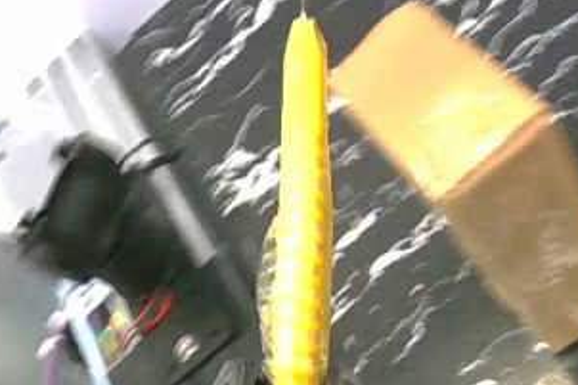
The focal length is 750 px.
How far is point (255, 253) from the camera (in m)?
0.548
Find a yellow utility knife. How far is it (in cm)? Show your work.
Pixel: (297, 230)
Edge pixels: (262, 353), (327, 355)
Size in the image = √((327 − 262)² + (355 − 353)²) = 65 px
Actual size ≈ 1.2 cm
Distance from the camera = focal length × actual size / size in the image = 750 × 1.2 / 65 = 13.8 cm
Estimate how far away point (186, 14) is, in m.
0.689
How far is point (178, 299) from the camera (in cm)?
55.0
